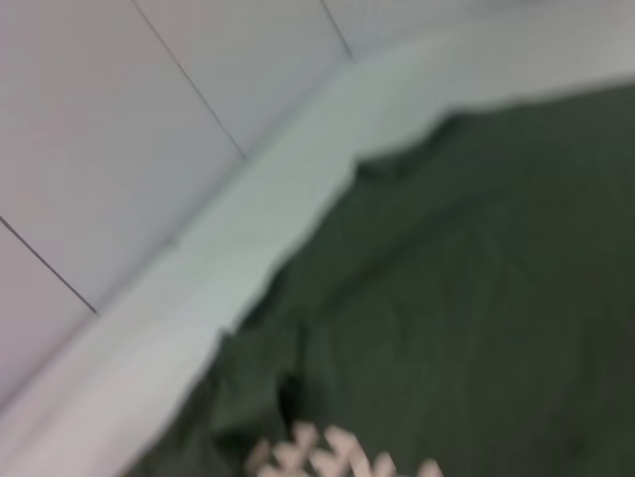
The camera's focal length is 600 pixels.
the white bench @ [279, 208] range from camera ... 33.4 inches.
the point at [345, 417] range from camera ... 18.1 inches.
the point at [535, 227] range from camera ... 20.2 inches.
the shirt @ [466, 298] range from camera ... 19.3 inches.
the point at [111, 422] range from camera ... 25.6 inches.
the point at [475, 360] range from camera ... 17.1 inches.
